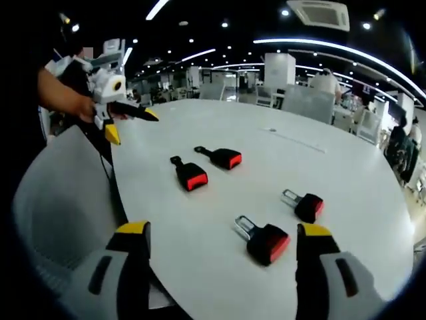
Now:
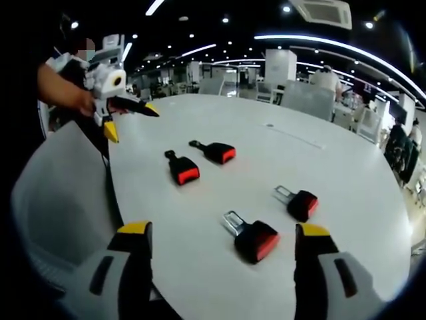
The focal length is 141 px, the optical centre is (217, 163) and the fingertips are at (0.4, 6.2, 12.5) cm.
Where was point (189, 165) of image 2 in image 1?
[197, 170]
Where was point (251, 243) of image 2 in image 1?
[263, 246]
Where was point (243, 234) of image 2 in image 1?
[255, 238]
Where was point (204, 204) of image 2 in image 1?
[213, 209]
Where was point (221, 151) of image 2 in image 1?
[228, 156]
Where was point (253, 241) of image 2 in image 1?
[265, 244]
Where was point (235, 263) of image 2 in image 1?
[247, 266]
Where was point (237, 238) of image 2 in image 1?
[249, 242]
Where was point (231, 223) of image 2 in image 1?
[242, 228]
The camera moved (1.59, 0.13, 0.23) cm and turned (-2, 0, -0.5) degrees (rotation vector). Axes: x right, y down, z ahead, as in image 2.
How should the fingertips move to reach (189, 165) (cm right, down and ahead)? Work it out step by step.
Match in image 1: (197, 170)
Lens distortion: small
With the camera's turn undone = (197, 170) rotated by (2, 0, 0.5) degrees = (197, 165)
Parallax in x = 197 - 189 = 8 px, too small to triangulate
Depth by eye ~ 28.4 cm
Right of the camera = (x - centre x) * depth / focal length = (189 - 217) * 28.4 / 141 = -5.6 cm
Down from the camera = (y - centre y) * depth / focal length = (165 - 163) * 28.4 / 141 = 0.4 cm
From the fingertips = (right, down, depth) - fingertips = (-5.6, 0.4, 28.4) - (0.4, 6.2, 12.5) = (-6.0, -5.8, 15.9) cm
Would the fingertips close on that exact spot? no
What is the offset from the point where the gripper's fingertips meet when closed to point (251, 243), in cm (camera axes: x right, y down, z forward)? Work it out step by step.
Match in image 1: (263, 246)
Lens distortion: too large to triangulate
Depth by eye ~ 14.9 cm
Right of the camera ~ 4.2 cm
Down from the camera ~ 9.8 cm
From the fingertips = (right, down, depth) - fingertips = (4.2, 9.8, 14.9) - (0.4, 6.2, 12.5) = (3.8, 3.6, 2.4) cm
Would the fingertips close on that exact spot? no
